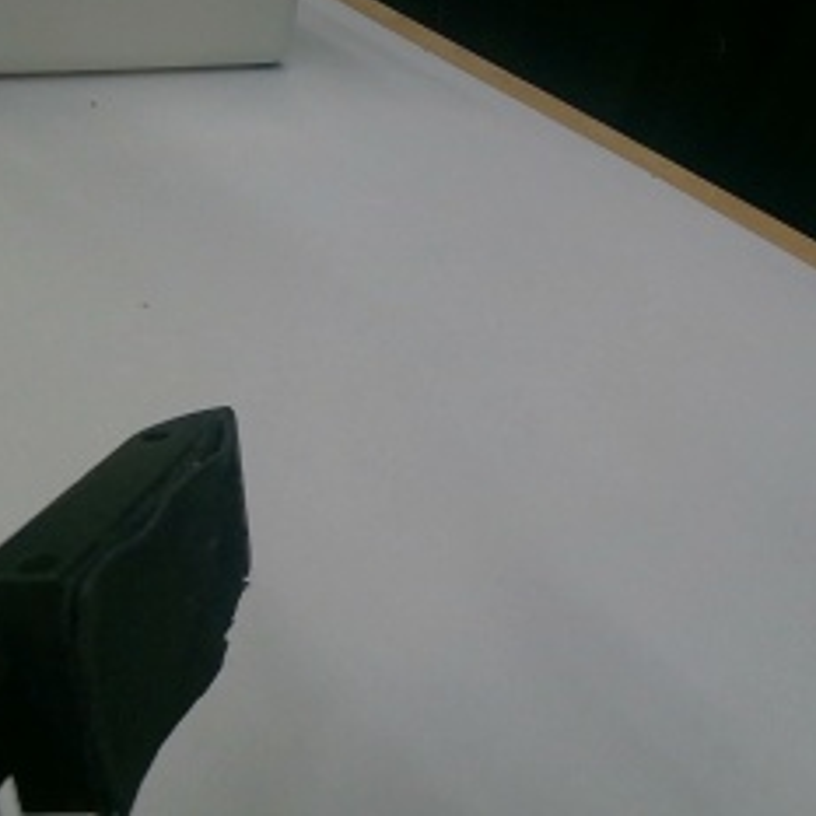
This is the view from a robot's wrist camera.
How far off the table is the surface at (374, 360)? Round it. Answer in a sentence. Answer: Relative to the table, the height of the surface at (374, 360) is 0.00 m.
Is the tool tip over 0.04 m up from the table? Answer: Yep.
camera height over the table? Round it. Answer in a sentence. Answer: The camera is 0.16 m above the table.
